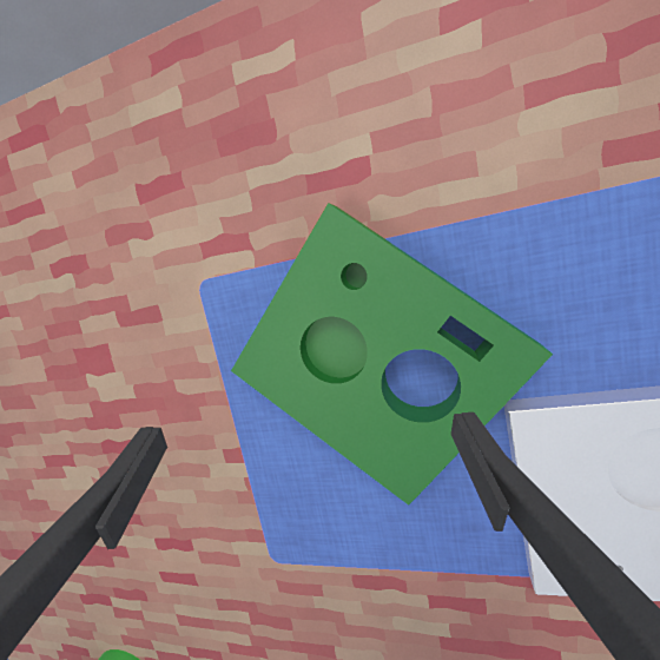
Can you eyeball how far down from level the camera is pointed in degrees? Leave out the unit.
70
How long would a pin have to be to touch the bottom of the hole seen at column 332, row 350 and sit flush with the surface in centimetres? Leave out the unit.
1.2
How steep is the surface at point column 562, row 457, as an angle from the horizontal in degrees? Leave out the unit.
0
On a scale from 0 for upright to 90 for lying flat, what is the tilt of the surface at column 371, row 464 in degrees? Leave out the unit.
90
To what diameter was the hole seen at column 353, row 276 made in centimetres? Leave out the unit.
1.6
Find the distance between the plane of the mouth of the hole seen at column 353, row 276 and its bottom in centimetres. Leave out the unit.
1.5
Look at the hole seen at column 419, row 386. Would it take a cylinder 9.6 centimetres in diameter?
No
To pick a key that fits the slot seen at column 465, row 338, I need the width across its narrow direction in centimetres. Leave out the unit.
1.3
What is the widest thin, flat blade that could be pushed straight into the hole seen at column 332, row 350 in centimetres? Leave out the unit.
4.5
